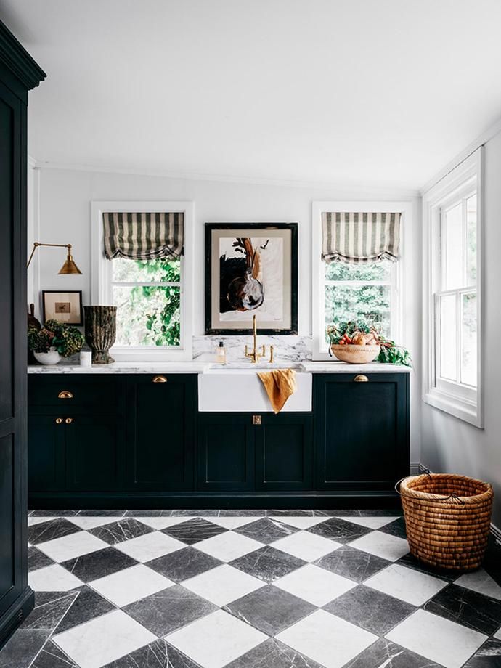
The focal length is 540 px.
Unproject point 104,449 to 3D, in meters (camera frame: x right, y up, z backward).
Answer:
(-1.02, -0.81, -3.80)

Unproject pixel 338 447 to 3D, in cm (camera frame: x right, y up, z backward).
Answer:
(62, -80, -385)

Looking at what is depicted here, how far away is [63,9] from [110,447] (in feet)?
8.74

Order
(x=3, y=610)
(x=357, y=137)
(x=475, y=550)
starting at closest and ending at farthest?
(x=3, y=610) → (x=475, y=550) → (x=357, y=137)

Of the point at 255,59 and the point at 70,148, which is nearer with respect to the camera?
the point at 255,59

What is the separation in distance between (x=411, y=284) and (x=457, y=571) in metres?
2.32

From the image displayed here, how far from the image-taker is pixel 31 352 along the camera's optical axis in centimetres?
412

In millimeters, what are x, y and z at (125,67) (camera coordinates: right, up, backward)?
(-600, 1286, -2621)

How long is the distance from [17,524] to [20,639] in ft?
1.47

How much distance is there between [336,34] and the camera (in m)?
2.27

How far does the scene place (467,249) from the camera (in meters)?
3.69

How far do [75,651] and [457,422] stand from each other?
271 centimetres

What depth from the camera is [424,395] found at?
14.3 feet

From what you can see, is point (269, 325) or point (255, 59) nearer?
point (255, 59)

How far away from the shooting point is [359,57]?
2467 millimetres

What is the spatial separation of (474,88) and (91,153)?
2.65 m

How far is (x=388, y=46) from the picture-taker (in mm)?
2352

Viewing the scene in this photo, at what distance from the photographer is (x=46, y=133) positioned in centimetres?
364

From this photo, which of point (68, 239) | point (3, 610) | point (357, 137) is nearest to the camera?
point (3, 610)

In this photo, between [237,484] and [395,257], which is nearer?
[237,484]

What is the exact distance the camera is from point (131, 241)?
443 cm

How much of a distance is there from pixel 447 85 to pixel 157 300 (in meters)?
2.70

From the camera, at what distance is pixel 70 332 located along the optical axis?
13.5 ft
